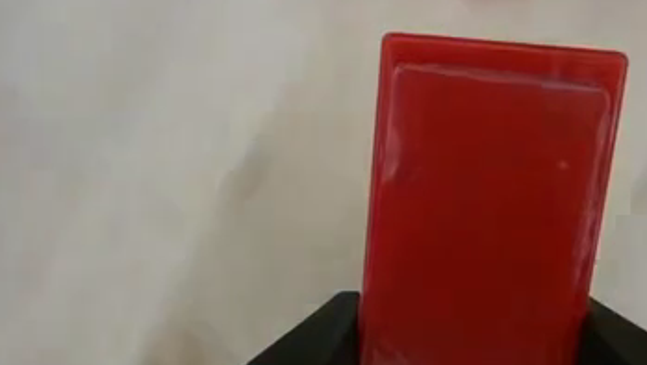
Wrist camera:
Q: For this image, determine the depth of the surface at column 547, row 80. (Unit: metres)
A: Maybe 0.077 m.
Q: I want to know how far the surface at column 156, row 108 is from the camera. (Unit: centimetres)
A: Close to 22.9 cm.
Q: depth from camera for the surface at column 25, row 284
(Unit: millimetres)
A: Somewhere near 234 mm.
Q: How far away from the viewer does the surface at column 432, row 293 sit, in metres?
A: The camera is 0.084 m from the surface at column 432, row 293.
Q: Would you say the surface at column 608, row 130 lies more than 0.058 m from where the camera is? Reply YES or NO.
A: YES.
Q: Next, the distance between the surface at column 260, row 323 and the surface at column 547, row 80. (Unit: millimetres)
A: I'd say 180 mm.
